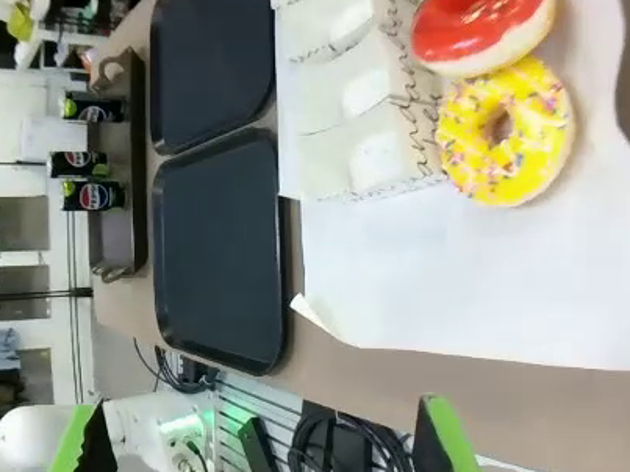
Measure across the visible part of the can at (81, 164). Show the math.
Actual span ≈ 10.8 cm
Edges: (50, 164), (107, 164)
Span in pixels = 107 - 50 = 57 px
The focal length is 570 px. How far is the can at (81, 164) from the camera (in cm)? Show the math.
Distance = focal length × actual span / span in pixels = 570 × 10.8 / 57 = 108.0 cm
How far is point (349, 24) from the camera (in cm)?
39.2
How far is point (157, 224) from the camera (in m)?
0.836
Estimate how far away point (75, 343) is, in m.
4.009
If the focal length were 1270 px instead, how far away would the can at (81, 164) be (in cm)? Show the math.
Distance = focal length × actual span / span in pixels = 1270 × 10.8 / 57 = 240.6 cm
